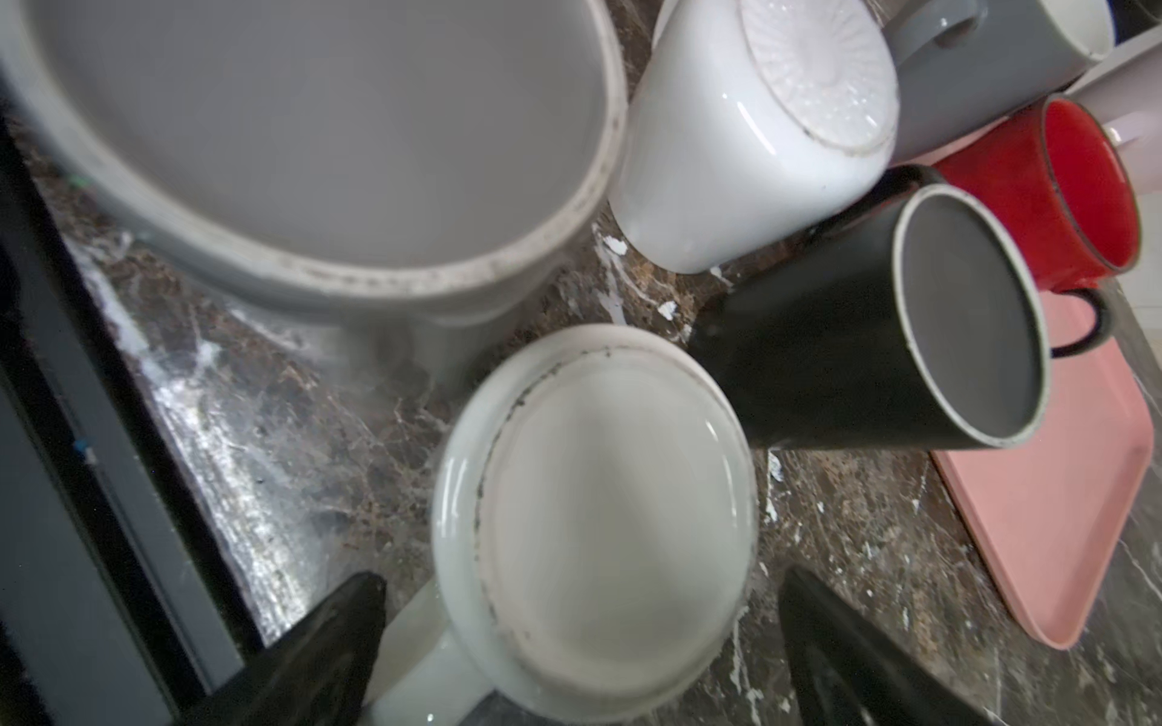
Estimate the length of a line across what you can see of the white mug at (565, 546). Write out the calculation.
Real size ~ 7.4 cm
Opposite edges: (432, 503), (741, 604)
Size in the image = sqrt((741 - 432)**2 + (604 - 503)**2) = 325 px
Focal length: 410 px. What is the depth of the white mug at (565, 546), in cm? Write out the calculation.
Depth = focal length * real size / size in the image = 410 * 7.4 / 325 = 9.3 cm
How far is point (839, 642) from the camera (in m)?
0.07
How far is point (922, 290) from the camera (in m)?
0.12
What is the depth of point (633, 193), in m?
0.18
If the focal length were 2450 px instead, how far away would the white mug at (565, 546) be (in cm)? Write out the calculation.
Depth = focal length * real size / size in the image = 2450 * 7.4 / 325 = 55.8 cm
